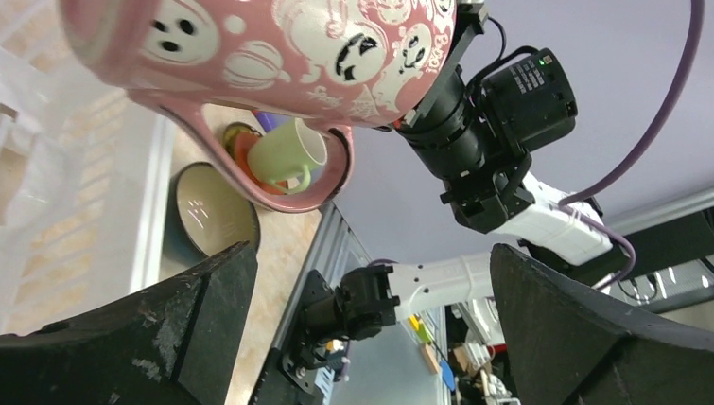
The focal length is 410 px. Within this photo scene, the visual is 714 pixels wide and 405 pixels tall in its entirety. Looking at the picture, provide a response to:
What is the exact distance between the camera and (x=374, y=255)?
3.067 ft

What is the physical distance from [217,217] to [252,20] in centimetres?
41.7

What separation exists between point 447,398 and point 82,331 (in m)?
1.092

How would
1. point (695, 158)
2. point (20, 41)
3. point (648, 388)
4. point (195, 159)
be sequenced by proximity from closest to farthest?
point (648, 388), point (20, 41), point (195, 159), point (695, 158)

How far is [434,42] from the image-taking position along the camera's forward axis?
159mm

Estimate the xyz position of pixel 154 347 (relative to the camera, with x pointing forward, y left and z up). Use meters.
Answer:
(0.083, 0.041, -0.029)

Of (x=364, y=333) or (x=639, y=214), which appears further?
(x=639, y=214)

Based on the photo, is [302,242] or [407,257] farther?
[407,257]

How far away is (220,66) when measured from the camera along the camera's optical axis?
0.393 feet

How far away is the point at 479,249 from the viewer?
891 millimetres

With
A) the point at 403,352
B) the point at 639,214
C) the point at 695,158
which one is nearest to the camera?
the point at 695,158

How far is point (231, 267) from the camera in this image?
12.5 cm

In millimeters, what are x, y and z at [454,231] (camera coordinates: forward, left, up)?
(876, -210, -62)

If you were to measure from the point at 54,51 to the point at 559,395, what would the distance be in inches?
17.53

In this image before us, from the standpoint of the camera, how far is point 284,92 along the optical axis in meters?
0.140

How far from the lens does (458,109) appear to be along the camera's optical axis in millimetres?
283

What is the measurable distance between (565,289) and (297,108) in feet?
0.356

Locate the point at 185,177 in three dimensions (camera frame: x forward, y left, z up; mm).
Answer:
(445, 184, 27)

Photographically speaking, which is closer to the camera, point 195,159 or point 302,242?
point 195,159

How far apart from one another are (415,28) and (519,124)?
0.183m

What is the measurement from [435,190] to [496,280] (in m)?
0.707

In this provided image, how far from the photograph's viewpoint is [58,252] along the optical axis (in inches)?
11.39

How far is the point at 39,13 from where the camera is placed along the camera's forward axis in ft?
1.234
